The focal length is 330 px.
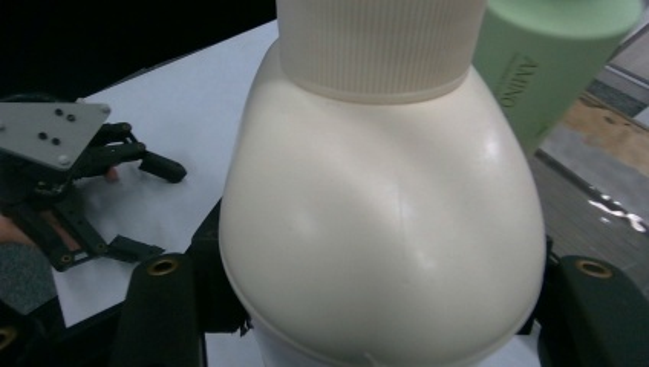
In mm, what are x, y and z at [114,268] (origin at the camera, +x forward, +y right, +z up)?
(291, -185, -75)

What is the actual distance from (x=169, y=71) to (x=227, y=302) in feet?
1.448

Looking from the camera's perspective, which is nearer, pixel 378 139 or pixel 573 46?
pixel 378 139

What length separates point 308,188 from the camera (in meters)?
0.062

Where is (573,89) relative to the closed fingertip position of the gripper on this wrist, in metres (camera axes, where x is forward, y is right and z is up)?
(0.065, 0.125, 0.057)

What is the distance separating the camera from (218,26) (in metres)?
1.291

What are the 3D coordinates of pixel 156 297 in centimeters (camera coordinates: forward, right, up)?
(6.2, -3.1, -2.2)

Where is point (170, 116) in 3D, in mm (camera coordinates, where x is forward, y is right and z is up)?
(393, -182, 78)

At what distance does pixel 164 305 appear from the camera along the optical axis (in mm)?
61

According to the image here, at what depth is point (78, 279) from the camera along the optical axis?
286mm

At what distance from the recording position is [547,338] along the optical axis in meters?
0.073

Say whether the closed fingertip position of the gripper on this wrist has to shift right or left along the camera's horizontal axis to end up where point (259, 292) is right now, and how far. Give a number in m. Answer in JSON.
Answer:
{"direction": "left", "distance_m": 0.021}

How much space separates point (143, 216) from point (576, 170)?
0.425 meters

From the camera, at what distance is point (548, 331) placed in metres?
0.073

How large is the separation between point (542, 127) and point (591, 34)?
0.062 meters

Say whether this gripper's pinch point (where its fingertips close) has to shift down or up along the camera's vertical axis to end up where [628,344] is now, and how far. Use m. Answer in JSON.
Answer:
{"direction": "down", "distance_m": 0.019}

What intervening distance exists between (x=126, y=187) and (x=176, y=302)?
0.330 m

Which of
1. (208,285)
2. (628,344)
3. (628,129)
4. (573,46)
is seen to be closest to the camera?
(628,344)

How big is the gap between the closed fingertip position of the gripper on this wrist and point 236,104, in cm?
32.5

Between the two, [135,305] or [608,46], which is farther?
[608,46]

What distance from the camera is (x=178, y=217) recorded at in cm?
31.7

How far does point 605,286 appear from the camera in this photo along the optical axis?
6.5 centimetres

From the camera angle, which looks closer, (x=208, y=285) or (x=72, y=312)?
(x=208, y=285)

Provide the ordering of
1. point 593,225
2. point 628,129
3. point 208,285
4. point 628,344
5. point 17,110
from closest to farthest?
point 628,344, point 208,285, point 17,110, point 628,129, point 593,225

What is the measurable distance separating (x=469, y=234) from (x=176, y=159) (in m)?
0.351

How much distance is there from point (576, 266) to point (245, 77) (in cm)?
41.9

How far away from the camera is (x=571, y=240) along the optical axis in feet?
0.946
